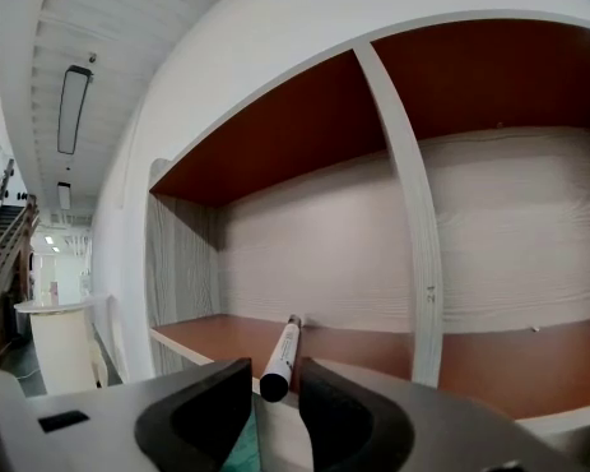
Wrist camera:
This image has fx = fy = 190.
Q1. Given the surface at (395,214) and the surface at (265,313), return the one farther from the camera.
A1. The surface at (265,313), by depth.

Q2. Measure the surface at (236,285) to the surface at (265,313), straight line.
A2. Around 7.4 cm.

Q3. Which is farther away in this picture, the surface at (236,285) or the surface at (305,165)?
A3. the surface at (236,285)

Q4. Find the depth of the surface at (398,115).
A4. 8.1 cm, roughly.

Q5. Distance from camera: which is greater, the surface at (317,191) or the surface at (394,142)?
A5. Looks like the surface at (317,191).

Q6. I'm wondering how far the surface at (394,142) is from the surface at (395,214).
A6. Close to 13.4 cm.

